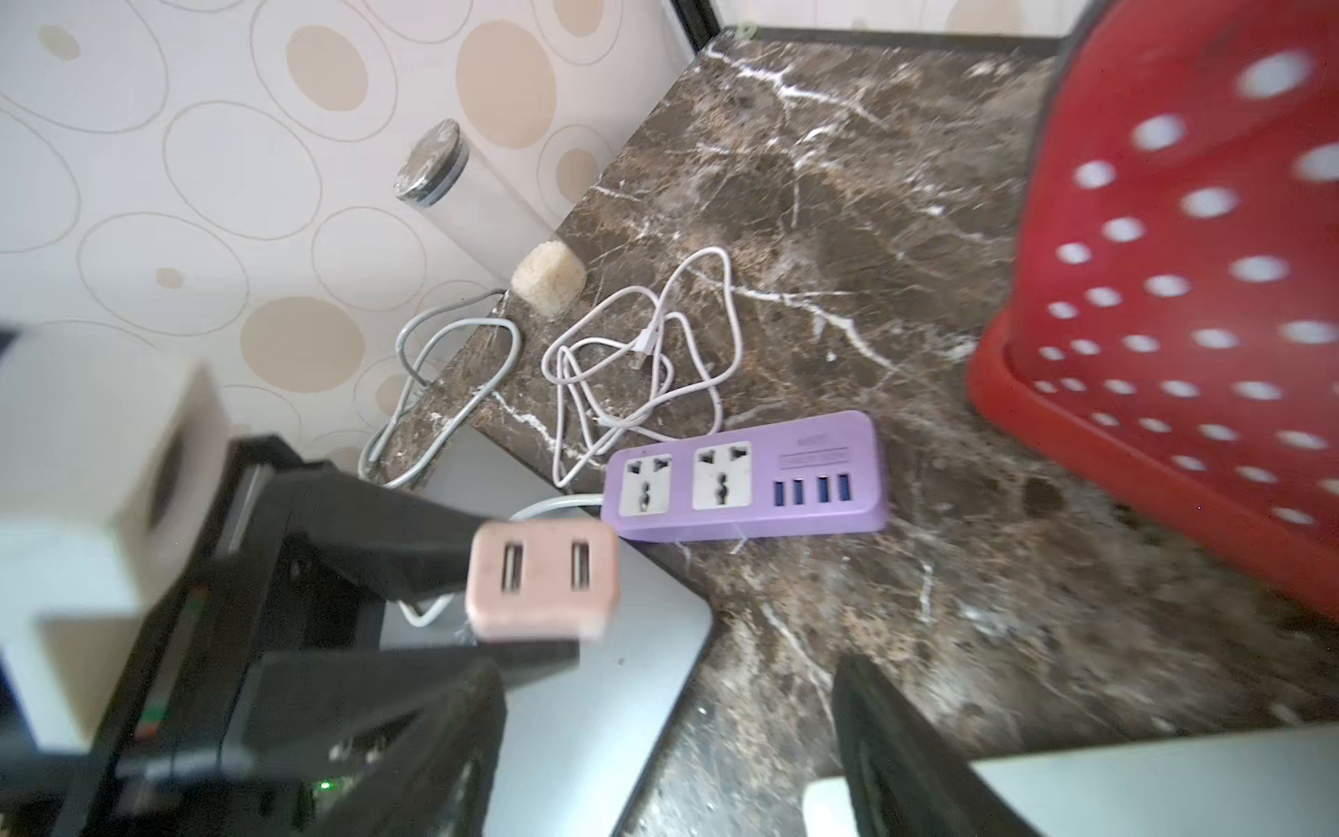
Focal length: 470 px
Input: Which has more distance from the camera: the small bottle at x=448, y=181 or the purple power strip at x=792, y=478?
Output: The small bottle
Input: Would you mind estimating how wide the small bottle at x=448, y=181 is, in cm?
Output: About 5.9 cm
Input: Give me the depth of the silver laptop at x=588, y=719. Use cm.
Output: About 25.6 cm
